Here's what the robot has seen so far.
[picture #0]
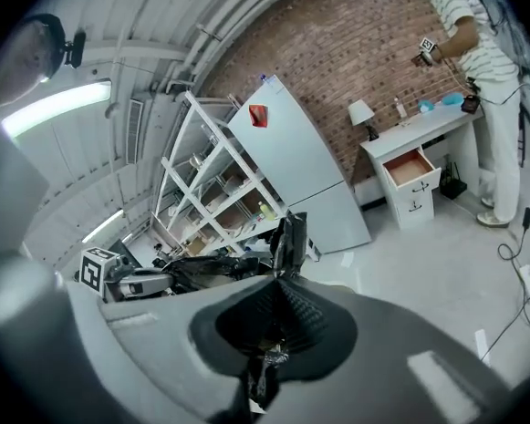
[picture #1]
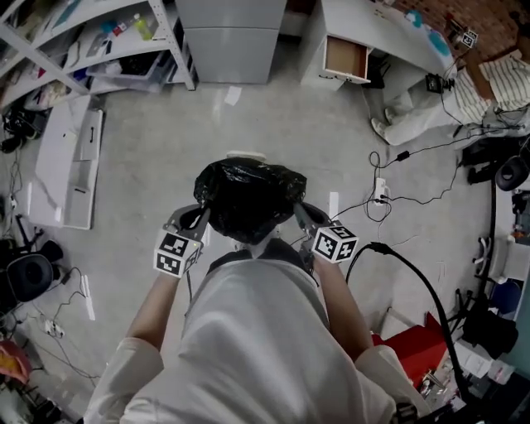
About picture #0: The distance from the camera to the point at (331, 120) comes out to 45.3 in.
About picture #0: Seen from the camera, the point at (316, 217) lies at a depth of 44.9 in.
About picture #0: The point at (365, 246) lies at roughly 42.9 in from the camera.
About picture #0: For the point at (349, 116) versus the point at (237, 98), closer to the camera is the point at (349, 116).
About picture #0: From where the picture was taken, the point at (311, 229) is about 48.5 in away.
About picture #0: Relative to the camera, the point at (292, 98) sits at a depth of 28.2 in.
